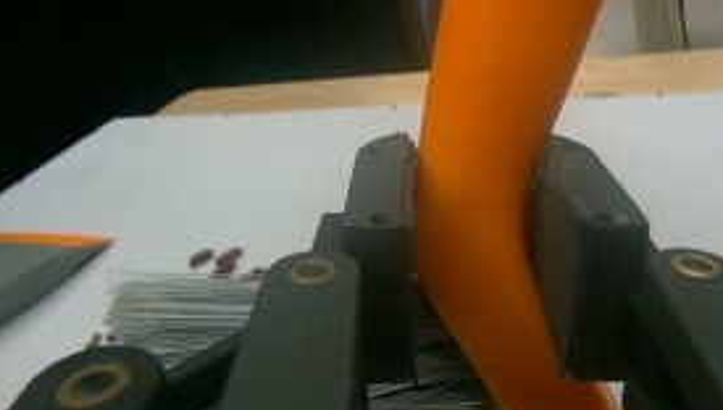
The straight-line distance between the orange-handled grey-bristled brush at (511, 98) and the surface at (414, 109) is 37 cm.
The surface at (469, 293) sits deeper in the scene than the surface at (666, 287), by 3 cm.
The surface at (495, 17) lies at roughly 8 cm from the camera.
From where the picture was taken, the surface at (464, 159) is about 9 cm away.
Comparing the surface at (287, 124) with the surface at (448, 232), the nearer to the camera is the surface at (448, 232).
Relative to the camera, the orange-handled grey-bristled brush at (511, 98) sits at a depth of 8 cm.
